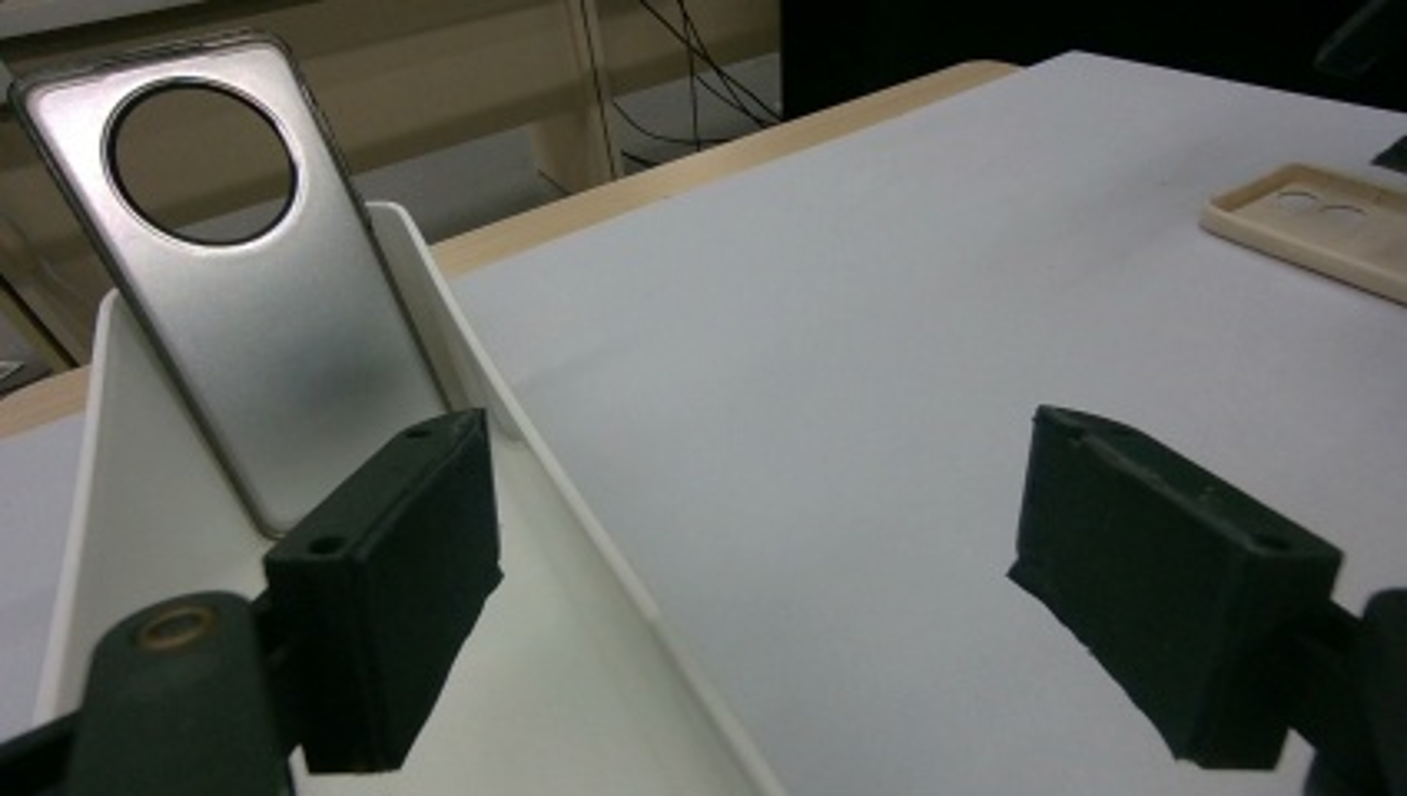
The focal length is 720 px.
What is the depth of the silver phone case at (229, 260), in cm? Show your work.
Physical size ≈ 7.9 cm
Edge pixels: (137, 314), (352, 190)
Size in pixels = sqrt((352 - 137)^2 + (314 - 190)^2) = 248 px
Distance from the camera = focal length * physical size / size in pixels = 720 * 7.9 / 248 = 22.9 cm
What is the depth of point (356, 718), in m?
0.068
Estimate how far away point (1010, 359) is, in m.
0.310
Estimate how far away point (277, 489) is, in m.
0.259
